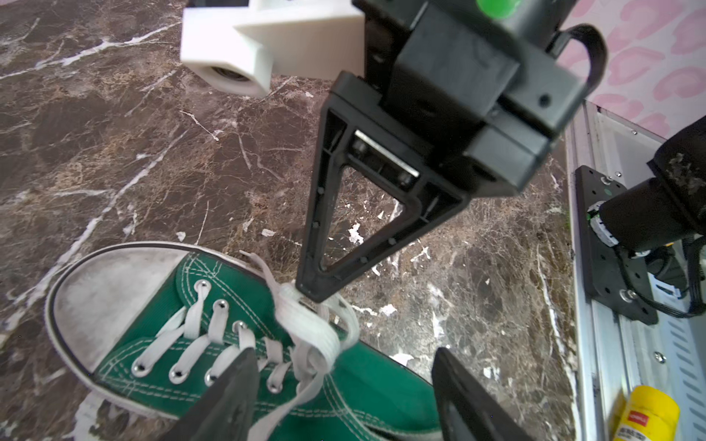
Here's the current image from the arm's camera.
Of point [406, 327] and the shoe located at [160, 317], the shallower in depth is the shoe located at [160, 317].
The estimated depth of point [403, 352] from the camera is 19.7 centimeters.
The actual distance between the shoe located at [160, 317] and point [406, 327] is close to 17.3 centimeters.
